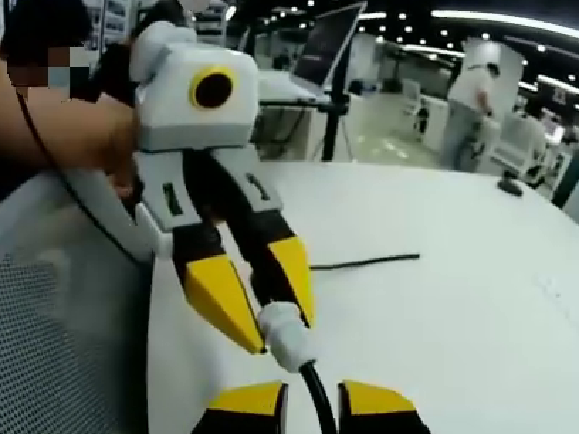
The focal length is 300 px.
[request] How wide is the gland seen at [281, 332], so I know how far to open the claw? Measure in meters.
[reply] 0.020
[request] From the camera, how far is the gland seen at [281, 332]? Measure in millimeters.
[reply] 125
